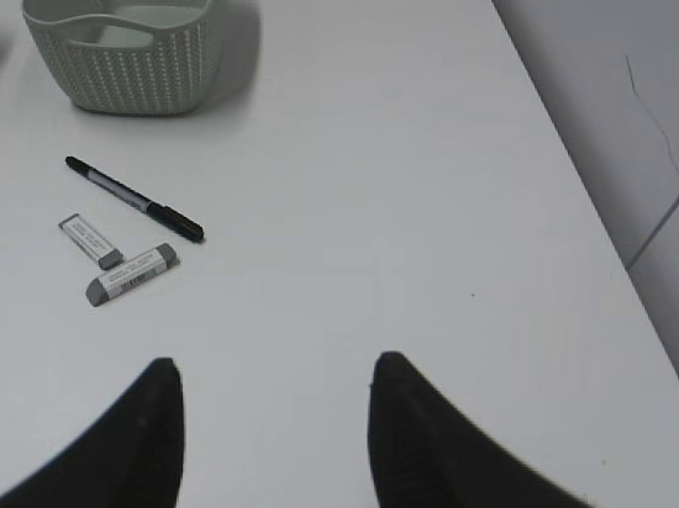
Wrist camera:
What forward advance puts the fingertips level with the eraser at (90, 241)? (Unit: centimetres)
about 30.2 centimetres

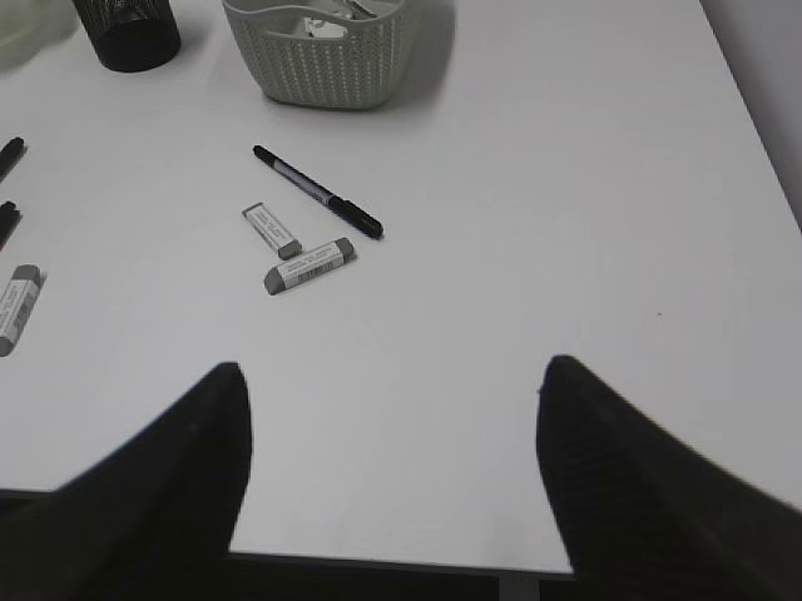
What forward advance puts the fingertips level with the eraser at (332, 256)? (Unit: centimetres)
about 29.2 centimetres

